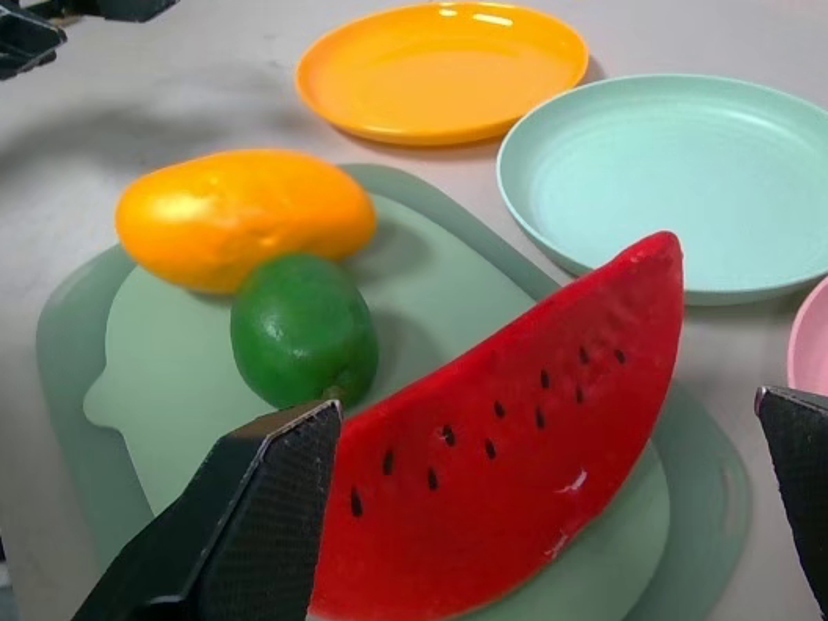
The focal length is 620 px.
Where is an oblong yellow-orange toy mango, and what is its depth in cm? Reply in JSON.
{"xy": [199, 221], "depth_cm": 25.6}
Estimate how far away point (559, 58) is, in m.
0.430
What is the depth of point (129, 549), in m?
0.060
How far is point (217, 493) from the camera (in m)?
0.066
